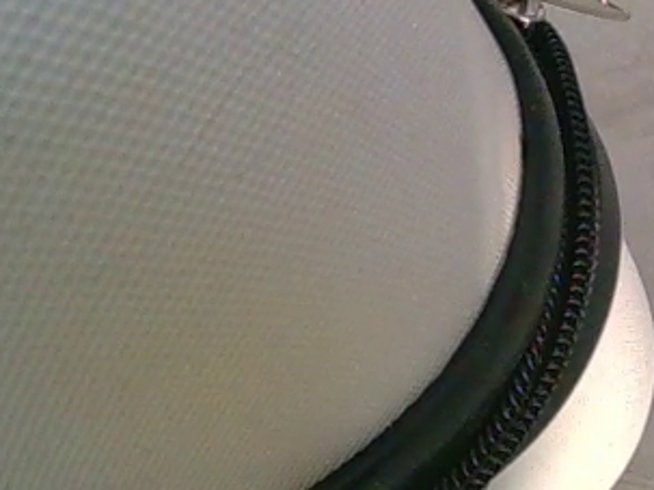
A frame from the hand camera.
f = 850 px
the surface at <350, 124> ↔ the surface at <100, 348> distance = 36 mm.
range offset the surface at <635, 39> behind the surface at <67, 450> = 164 mm.
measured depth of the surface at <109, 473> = 94 mm.
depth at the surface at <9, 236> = 77 mm.
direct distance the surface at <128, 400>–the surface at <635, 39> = 216 mm.
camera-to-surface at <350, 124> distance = 96 mm.
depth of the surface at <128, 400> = 91 mm.
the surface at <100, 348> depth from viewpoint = 87 mm.
